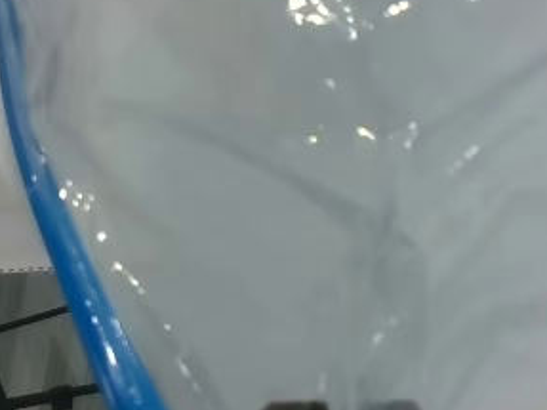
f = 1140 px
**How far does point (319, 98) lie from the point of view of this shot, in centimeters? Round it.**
39 cm.

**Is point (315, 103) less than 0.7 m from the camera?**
Yep.

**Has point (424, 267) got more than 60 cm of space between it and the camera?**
Nope.

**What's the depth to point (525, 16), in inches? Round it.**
12 in.

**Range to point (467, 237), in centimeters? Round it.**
33 cm.

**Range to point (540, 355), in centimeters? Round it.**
30 cm.

